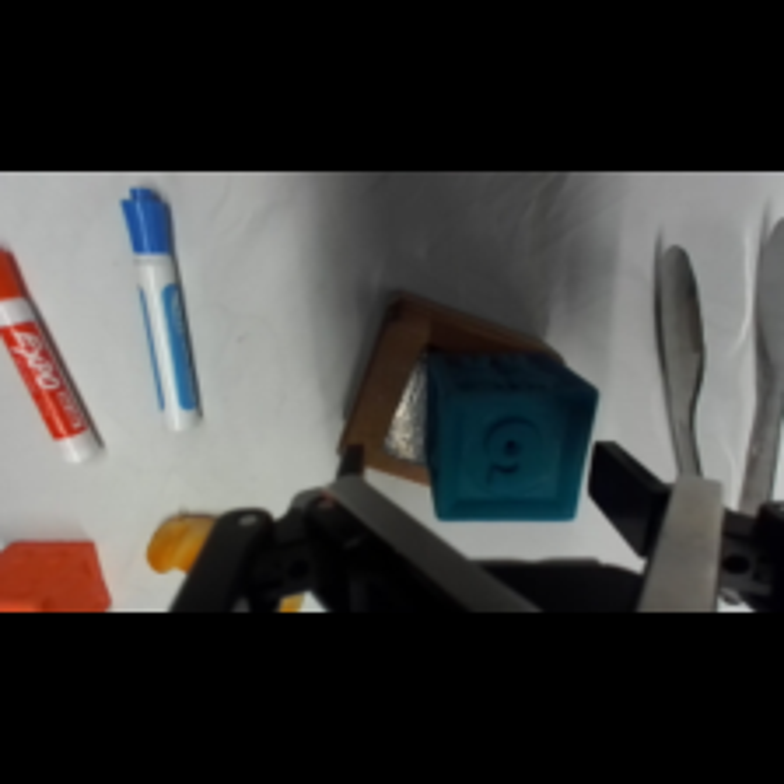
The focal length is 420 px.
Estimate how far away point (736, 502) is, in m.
0.267
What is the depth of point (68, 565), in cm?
26.5
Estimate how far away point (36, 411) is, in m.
0.248
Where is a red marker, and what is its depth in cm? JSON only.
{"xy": [22, 334], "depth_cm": 22.0}
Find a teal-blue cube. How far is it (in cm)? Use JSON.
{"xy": [509, 435], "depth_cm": 16.9}
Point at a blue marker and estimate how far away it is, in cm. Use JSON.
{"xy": [148, 218], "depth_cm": 20.0}
